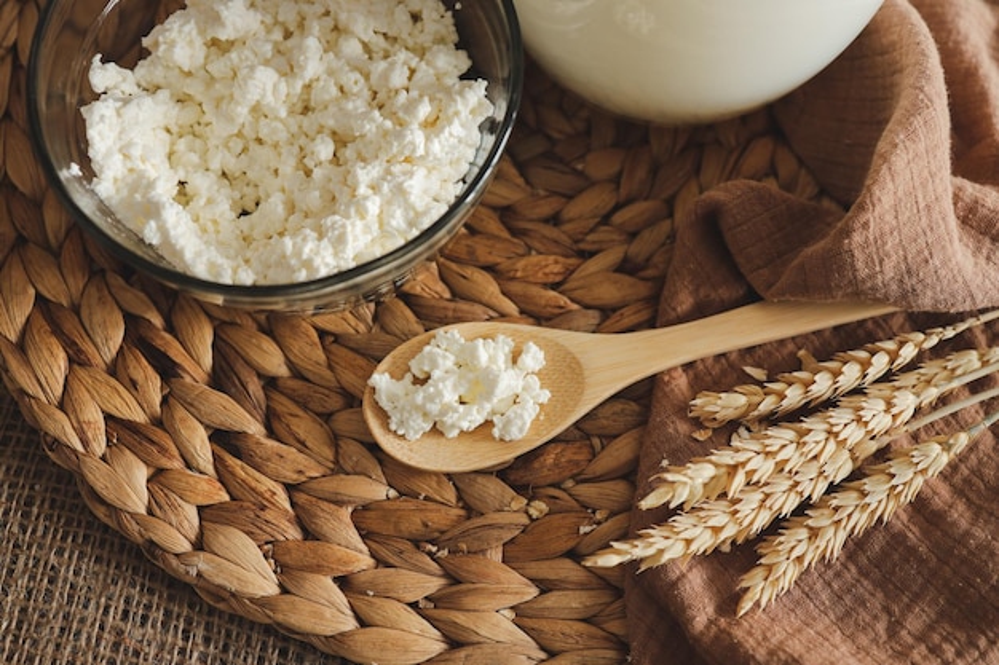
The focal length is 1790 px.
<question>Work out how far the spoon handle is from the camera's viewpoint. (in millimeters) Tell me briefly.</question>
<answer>Around 594 millimetres.</answer>
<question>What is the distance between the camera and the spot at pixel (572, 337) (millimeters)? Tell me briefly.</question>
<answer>The depth is 598 millimetres.</answer>
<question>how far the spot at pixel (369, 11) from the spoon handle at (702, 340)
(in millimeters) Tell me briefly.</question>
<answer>roughly 157 millimetres</answer>
